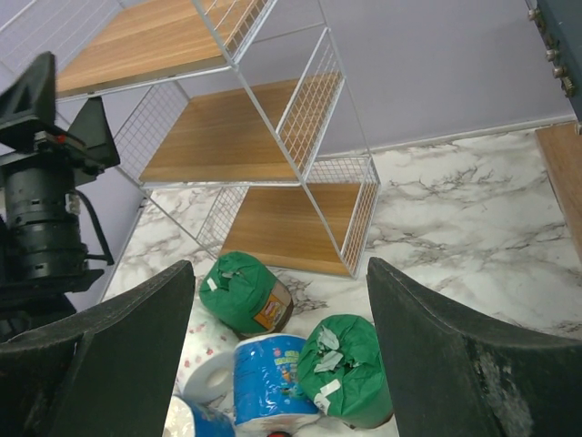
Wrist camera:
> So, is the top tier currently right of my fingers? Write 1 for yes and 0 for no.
0
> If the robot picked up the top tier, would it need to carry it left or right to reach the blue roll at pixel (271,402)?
right
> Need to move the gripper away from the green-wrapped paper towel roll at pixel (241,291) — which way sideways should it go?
right
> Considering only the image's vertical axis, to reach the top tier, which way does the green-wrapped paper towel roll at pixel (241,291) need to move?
up
